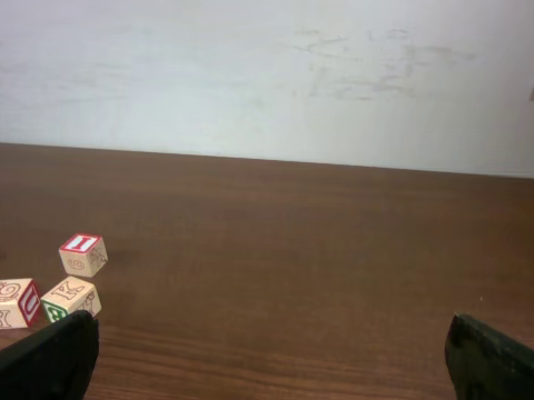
**Along the viewing direction, how far away is the picture block near (10,303)?**
0.286 metres

**left or right of the gripper, the picture block near (10,303)?**
left

